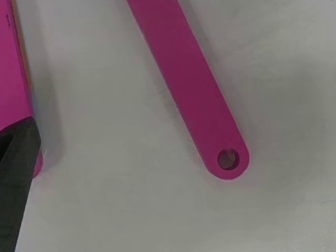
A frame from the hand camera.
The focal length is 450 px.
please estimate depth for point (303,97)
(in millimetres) That's 188 mm.
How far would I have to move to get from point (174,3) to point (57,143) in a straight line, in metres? The distance is about 0.073 m.
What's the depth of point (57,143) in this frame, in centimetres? 18.7 cm.
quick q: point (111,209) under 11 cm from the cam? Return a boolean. False
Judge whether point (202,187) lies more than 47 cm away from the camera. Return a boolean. False
